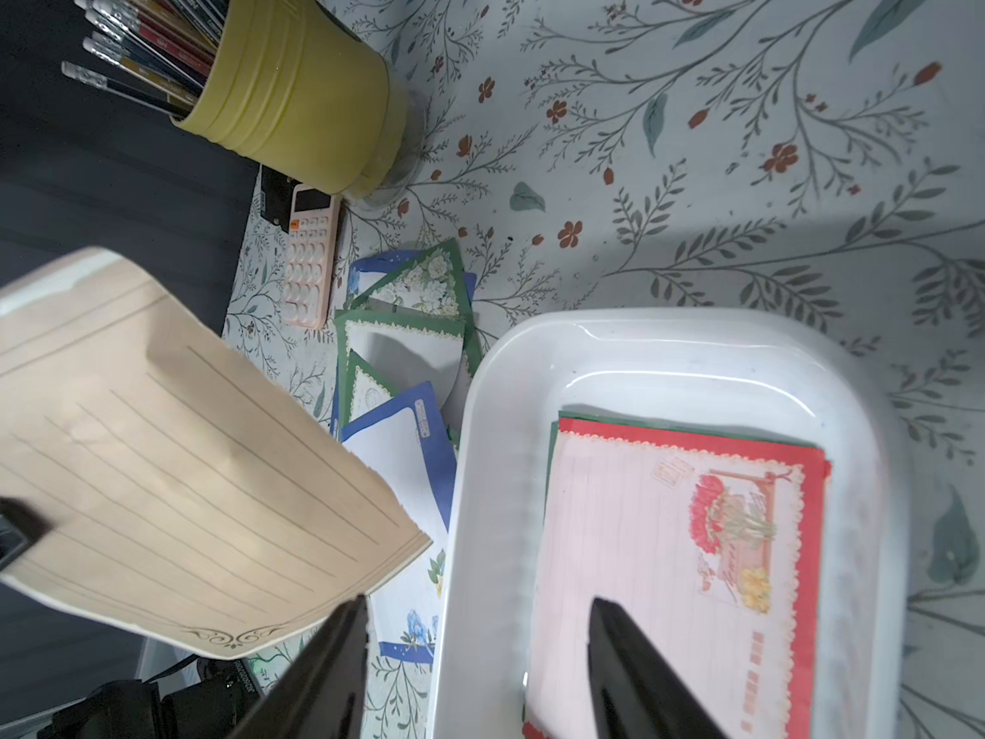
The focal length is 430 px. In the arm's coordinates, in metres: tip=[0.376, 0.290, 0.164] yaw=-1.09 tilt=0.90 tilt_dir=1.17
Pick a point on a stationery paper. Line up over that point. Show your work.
Stationery paper: pixel (683, 519)
Where the gripper would land: (674, 541)
Offset right in the image ≈ 0.005 m
Offset up in the image ≈ 0.010 m
Image right, in the arm's axes = (cos(yaw), sin(yaw)) = (cos(-1.09), sin(-1.09)) = (0.462, -0.887)
Image up, in the arm's axes = (-sin(yaw), cos(yaw)) = (0.887, 0.462)
Move = offset right × image right + offset up × image up = 0.005 × (0.462, -0.887) + 0.010 × (0.887, 0.462) = (0.011, 0.000) m
New position = tip + move = (0.376, 0.290) + (0.011, 0.000) = (0.387, 0.290) m
Distance to move = √(0.011² + 0.000²) = 0.011 m
Lined up before moving (within 0.02 m)? 0.011 < 0.02, so yes
